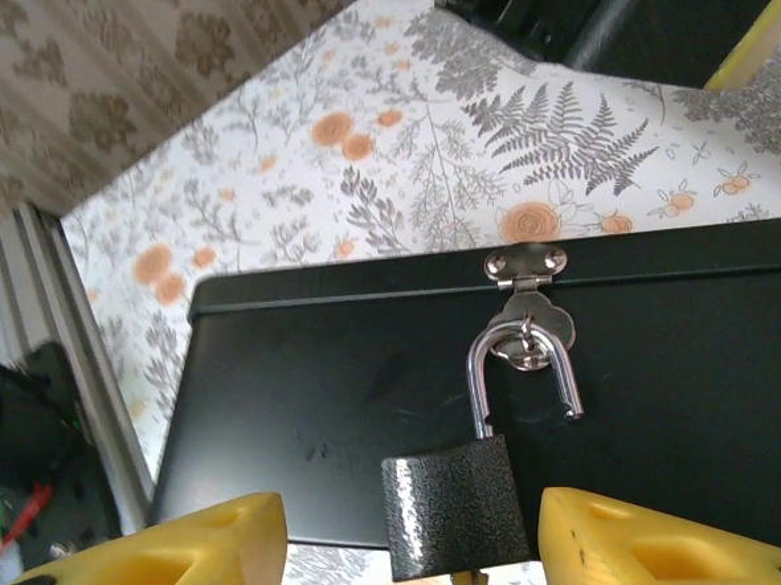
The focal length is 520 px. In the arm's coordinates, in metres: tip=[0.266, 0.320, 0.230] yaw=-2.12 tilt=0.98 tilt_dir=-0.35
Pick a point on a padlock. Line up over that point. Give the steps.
Padlock: at (453, 519)
Where the gripper would land: (440, 528)
Gap right in the picture ≈ 0.003 m
Gap up in the picture ≈ 0.002 m
Picture right, in the arm's axes = (cos(yaw), sin(yaw)) = (cos(-2.12), sin(-2.12)) = (-0.522, -0.853)
Picture up, in the arm's axes = (-sin(yaw), cos(yaw)) = (0.853, -0.522)
Move = gap right · picture right + gap up · picture up = 0.003 · (-0.522, -0.853) + 0.002 · (0.853, -0.522) = (0.000, -0.004) m
New position = tip + move = (0.266, 0.320) + (0.000, -0.004) = (0.266, 0.316) m
Length of the move = √(0.000² + (-0.004)²) = 0.004 m
Lined up to begin with (within 0.02 m)? 0.004 < 0.02, so yes
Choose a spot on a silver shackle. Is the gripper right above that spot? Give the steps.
Silver shackle: at (495, 334)
Where the gripper would land: (440, 528)
Gap right in the picture ≈ 0.016 m
Gap up in the picture ≈ 0.049 m
Picture right, in the arm's axes = (cos(yaw), sin(yaw)) = (cos(-2.12), sin(-2.12)) = (-0.522, -0.853)
Picture up, in the arm's axes = (-sin(yaw), cos(yaw)) = (0.853, -0.522)
Move = gap right · picture right + gap up · picture up = 0.016 · (-0.522, -0.853) + 0.049 · (0.853, -0.522) = (0.033, -0.039) m
New position = tip + move = (0.266, 0.320) + (0.033, -0.039) = (0.299, 0.281) m
Length of the move = √(0.033² + (-0.039)²) = 0.051 m
Lined up (within 0.02 m)? 0.051 ≥ 0.02, so no
